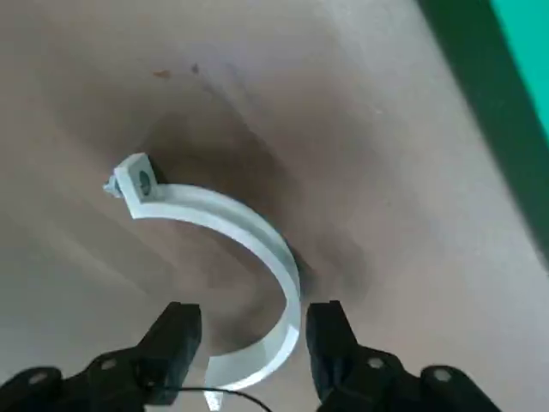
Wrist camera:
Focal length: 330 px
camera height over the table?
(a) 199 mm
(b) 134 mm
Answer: b
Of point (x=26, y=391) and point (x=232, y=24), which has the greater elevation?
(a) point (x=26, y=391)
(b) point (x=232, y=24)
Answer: a
